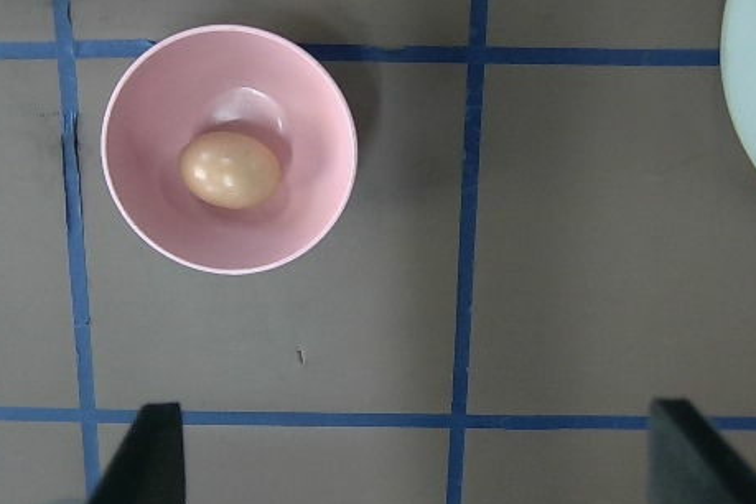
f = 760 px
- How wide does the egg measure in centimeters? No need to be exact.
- About 6cm
